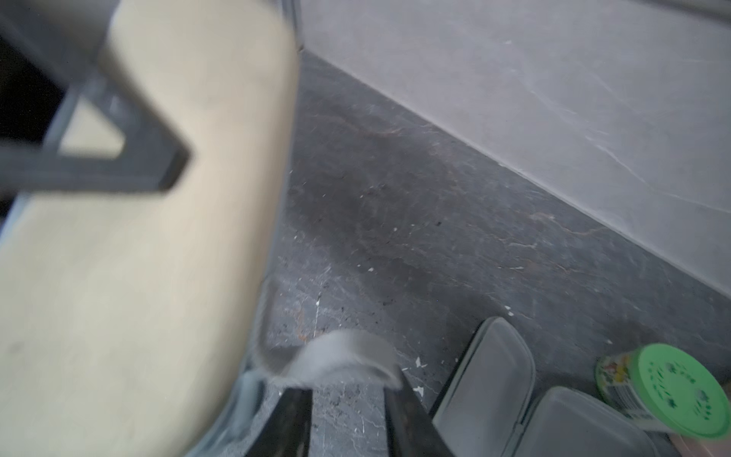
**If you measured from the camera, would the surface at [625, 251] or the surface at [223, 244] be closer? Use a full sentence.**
The nearer to the camera, of the surface at [625, 251] and the surface at [223, 244], is the surface at [223, 244].

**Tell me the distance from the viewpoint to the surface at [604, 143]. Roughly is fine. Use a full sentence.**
The photo places the surface at [604, 143] at a depth of 34 cm.

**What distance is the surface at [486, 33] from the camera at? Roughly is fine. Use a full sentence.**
Relative to the camera, the surface at [486, 33] sits at a depth of 37 cm.

